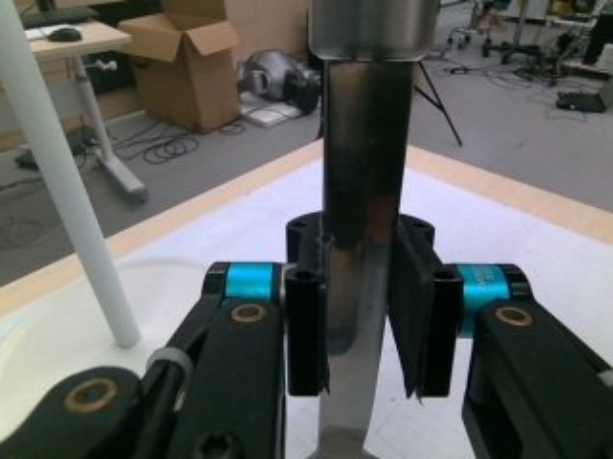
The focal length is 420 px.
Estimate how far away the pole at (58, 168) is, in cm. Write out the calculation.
Physical size: about 1.9 cm
Opposite edges: (42, 176), (73, 162)
Size in pixels = sqrt((73 - 42)^2 + (176 - 162)^2) = 34 px
Depth = focal length * physical size / size in pixels = 420 * 1.9 / 34 = 23.5 cm
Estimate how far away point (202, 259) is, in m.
0.436
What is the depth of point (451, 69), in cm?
314.4
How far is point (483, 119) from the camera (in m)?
2.345
